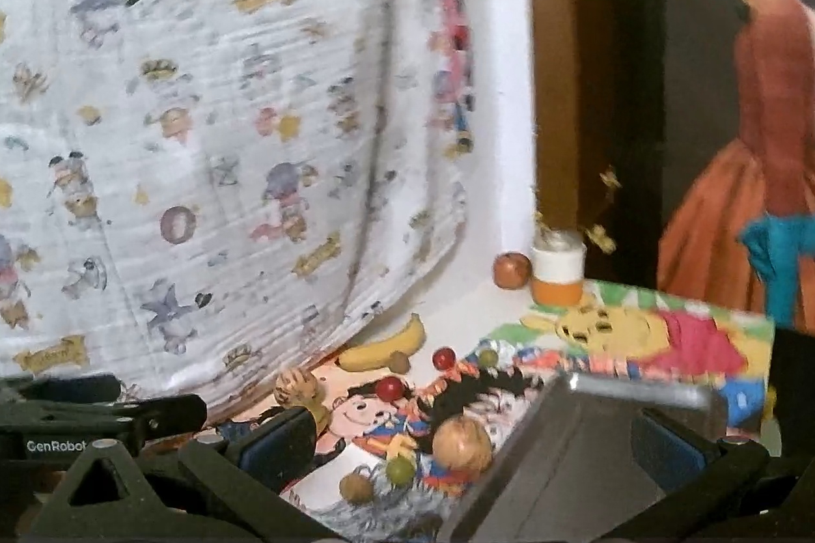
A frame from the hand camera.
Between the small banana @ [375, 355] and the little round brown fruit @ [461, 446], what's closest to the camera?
It looks like the little round brown fruit is nearer.
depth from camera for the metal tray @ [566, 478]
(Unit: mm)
I'd say 406 mm.
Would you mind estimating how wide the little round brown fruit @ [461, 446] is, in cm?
Roughly 5 cm.
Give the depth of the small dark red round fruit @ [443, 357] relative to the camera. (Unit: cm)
Depth: 59 cm.
